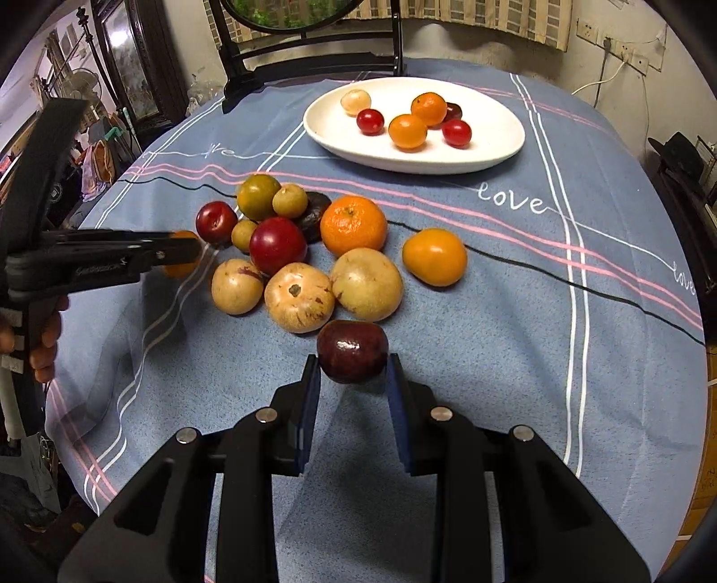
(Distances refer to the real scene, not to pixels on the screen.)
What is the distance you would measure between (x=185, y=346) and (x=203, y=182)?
21.0cm

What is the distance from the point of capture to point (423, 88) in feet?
1.036

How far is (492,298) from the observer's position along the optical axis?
6.69 inches

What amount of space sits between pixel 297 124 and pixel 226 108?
9.91 inches

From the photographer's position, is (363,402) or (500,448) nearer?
(500,448)

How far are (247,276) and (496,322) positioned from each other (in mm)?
169

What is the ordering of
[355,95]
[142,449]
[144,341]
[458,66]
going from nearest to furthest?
[142,449], [144,341], [355,95], [458,66]

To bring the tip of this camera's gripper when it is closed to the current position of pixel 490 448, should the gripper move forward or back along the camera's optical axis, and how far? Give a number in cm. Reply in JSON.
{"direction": "back", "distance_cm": 6.5}

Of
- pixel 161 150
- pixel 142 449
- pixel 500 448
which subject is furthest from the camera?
pixel 161 150

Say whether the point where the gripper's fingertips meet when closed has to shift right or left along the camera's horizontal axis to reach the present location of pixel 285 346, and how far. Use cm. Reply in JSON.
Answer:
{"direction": "left", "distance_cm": 4.6}

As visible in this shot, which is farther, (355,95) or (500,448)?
(355,95)

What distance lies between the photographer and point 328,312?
0.164 m

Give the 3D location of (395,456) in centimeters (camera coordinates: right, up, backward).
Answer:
(2.2, -9.0, -13.1)

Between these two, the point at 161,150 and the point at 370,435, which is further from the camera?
the point at 161,150

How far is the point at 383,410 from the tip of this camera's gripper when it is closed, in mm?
37

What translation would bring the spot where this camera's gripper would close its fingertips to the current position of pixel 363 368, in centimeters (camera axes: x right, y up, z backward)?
(0.2, 0.3, 1.2)

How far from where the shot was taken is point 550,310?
158mm

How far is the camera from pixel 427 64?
41.8 centimetres

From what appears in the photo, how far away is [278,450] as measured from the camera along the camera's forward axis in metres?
0.066

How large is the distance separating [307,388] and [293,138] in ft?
1.037

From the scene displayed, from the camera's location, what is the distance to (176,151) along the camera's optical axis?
0.353m

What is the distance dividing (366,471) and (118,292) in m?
0.291

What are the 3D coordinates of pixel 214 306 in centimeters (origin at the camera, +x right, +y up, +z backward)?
(-11.0, -1.0, -19.5)

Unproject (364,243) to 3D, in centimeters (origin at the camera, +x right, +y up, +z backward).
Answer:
(0.6, 3.2, -17.7)

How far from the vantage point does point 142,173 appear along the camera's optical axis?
338 mm

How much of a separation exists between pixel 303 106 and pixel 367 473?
0.459m

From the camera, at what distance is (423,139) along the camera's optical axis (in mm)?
240
